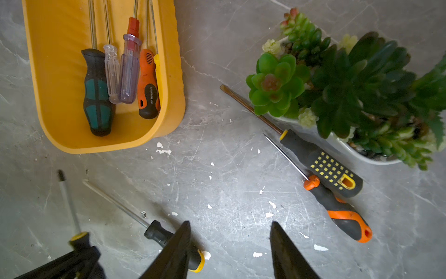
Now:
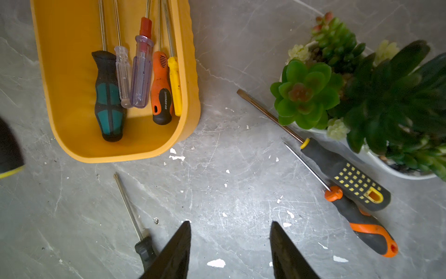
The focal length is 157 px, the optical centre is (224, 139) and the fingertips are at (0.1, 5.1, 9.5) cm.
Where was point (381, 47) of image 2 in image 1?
[344, 40]
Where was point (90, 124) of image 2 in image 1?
[78, 118]
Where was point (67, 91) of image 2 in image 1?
[56, 86]
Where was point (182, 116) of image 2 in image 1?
[162, 106]
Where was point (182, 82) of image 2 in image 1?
[163, 76]
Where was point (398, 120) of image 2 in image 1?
[355, 104]
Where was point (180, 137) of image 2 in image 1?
[163, 128]
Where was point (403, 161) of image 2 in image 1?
[369, 147]
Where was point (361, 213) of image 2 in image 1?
[337, 200]
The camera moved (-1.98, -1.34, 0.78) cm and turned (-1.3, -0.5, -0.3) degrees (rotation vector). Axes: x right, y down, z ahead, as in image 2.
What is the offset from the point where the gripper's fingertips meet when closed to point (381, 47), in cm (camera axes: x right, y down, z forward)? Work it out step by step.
Match in image 1: (344, 40)
Lens distortion: small
Corrected for the turn = (344, 40) rotated by (1.3, 0.5, 0.3) degrees = (349, 35)
Parallax in x = 349 - 381 = -32 px
Pixels from centre = 349 - 224 = 125 px
Depth = (focal length * move right - pixels from centre * move ahead) / parallax = (157 * (-1.98) - 125 * 0.78) / (-32) = (-310.86 - 97.5) / (-32) = -408.36 / (-32) = 12.8 cm
Right of the camera ~ 12.9 cm
Down from the camera ~ -7.0 cm
From the fingertips = (right, down, depth) - fingertips = (12.9, -7.0, 12.8) - (0.1, 5.1, 9.5) = (12.8, -12.1, 3.3) cm
Between the fingers? no
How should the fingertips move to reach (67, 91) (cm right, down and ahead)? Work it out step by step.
Match in image 1: (56, 86)
Lens distortion: small
Corrected for the turn = (56, 86) rotated by (1.3, 0.5, 0.3) degrees = (58, 82)
Parallax in x = 58 - 67 = -9 px, too small to triangulate
Depth by eye ~ 19.3 cm
Right of the camera ~ -19.4 cm
Down from the camera ~ -5.5 cm
From the fingertips = (right, down, depth) - fingertips = (-19.4, -5.5, 19.3) - (0.1, 5.1, 9.5) = (-19.5, -10.6, 9.8) cm
Between the fingers? no
